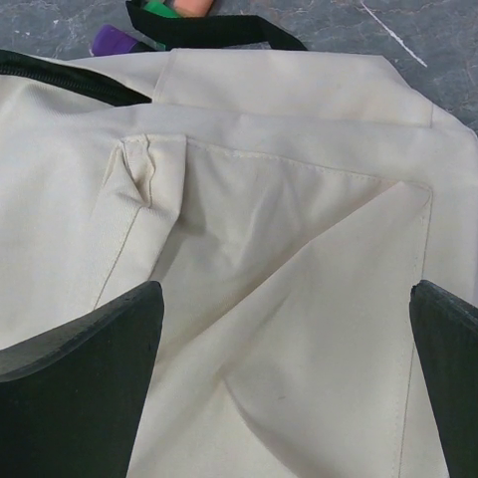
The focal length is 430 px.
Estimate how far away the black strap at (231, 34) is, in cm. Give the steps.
Physical size: about 13.2 cm
Opposite edges: (132, 21), (303, 44)
Size in the image = sqrt((303 - 132)^2 + (44 - 21)^2) = 173 px
Distance from the camera = focal length * physical size / size in the image = 430 * 13.2 / 173 = 32.8 cm
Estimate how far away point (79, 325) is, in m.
0.102
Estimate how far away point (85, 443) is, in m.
0.093
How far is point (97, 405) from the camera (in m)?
0.098
